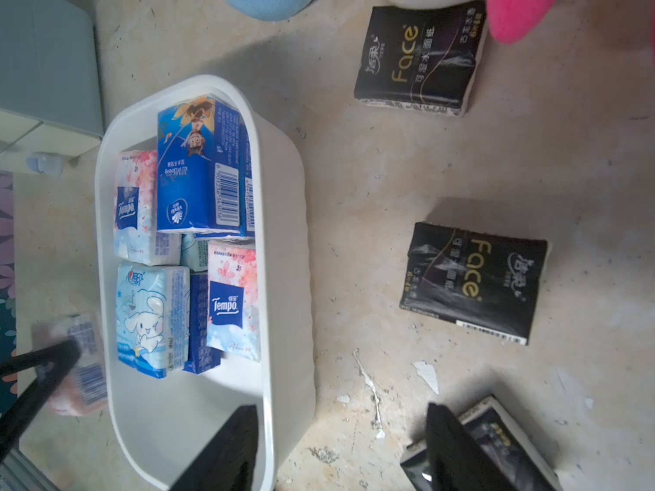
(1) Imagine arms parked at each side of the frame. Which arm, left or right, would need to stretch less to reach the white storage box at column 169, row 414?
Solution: left
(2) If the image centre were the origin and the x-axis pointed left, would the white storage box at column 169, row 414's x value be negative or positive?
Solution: positive
